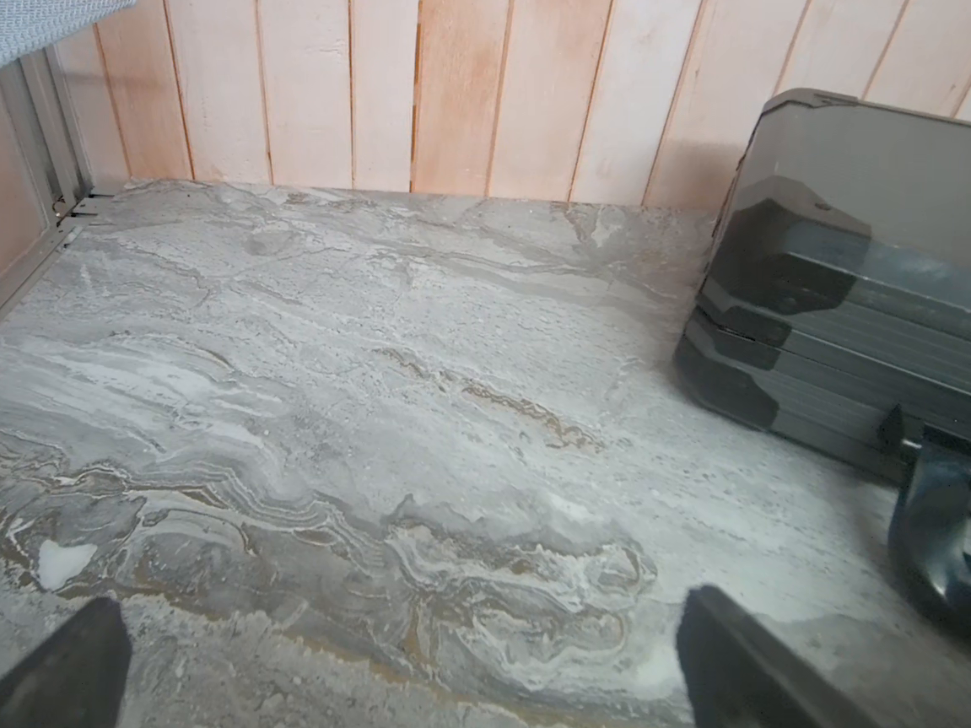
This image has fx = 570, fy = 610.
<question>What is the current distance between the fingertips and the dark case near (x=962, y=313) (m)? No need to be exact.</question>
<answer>0.23</answer>
